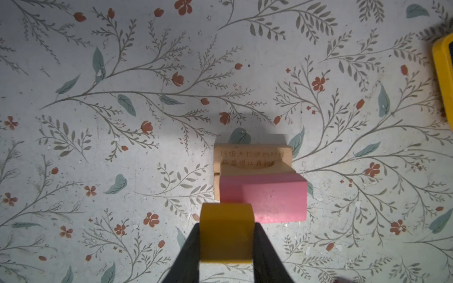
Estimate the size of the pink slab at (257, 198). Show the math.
Actual size ≈ 5.9 cm
Edges: (220, 199), (307, 197)
Size in the image = √((307 − 220)² + (199 − 197)²) = 87 px
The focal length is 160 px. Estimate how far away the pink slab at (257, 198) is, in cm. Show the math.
Depth = focal length × actual size / size in the image = 160 × 5.9 / 87 = 10.9 cm
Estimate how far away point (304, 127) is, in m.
0.162
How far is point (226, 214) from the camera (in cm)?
8.9
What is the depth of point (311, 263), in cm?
18.7
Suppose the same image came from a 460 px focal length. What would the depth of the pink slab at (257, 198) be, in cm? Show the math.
Depth = focal length × actual size / size in the image = 460 × 5.9 / 87 = 31.2 cm
